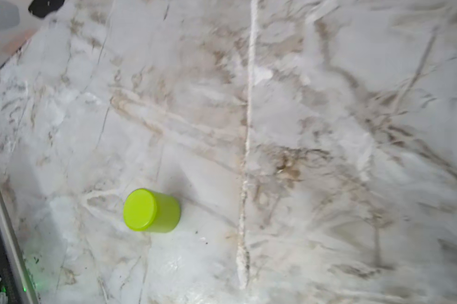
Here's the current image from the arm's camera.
I want to know how far the lime cylinder is from the camera. Tell me briefly.
=> It's 0.228 metres away.
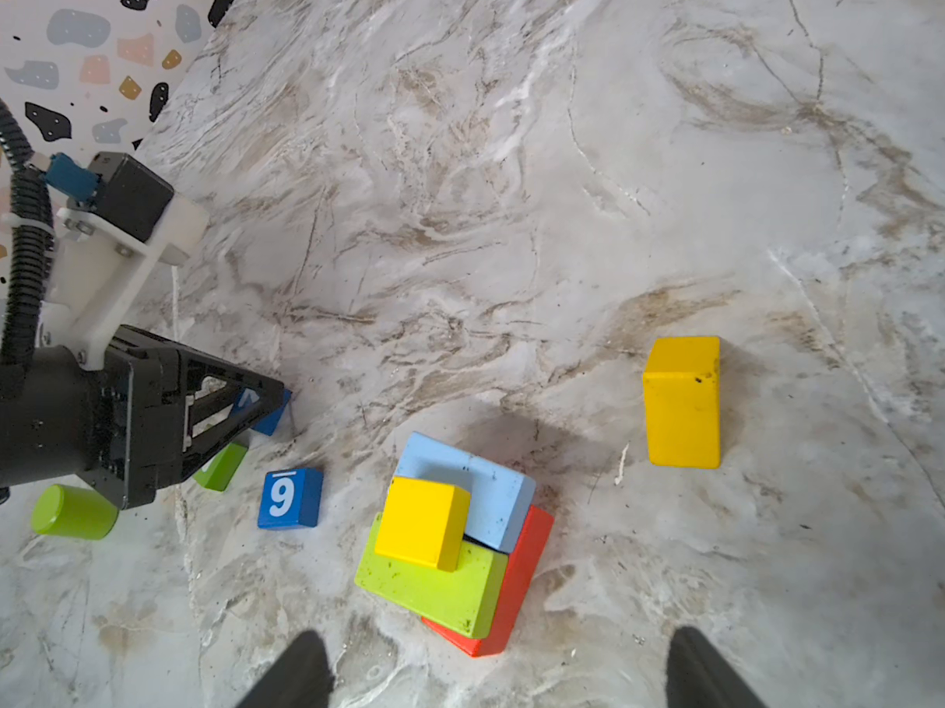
I want to know how far the lime cylinder is from the camera. Tell me briefly.
=> It's 0.344 metres away.
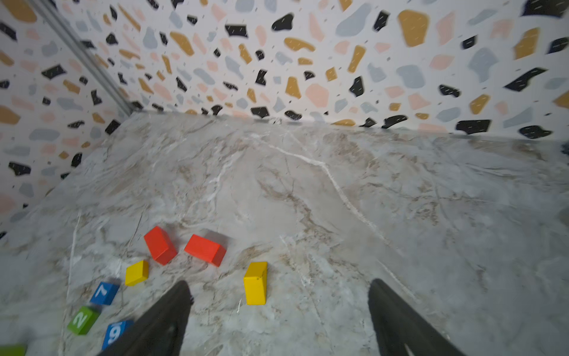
I want to know how far the yellow block is from the camera. Tell me briefly.
=> It's 0.296 metres away.
